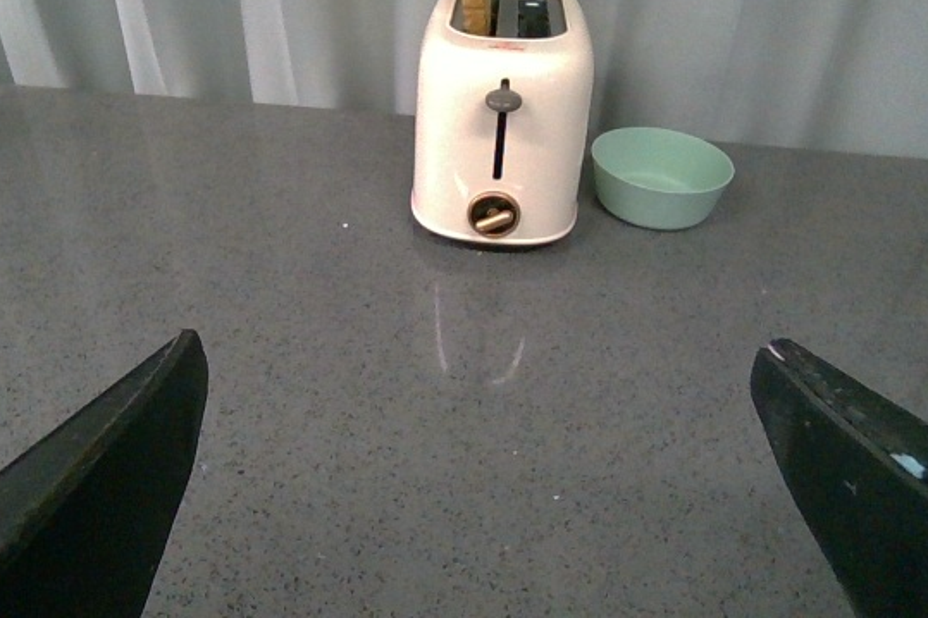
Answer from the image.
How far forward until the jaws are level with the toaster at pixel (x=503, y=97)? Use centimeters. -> 35.4
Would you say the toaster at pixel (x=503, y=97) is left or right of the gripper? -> right
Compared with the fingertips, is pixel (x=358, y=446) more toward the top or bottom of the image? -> bottom
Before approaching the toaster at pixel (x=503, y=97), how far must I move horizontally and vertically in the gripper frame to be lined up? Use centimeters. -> right: 5.2 / down: 9.1
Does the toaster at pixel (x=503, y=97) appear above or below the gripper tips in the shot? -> above
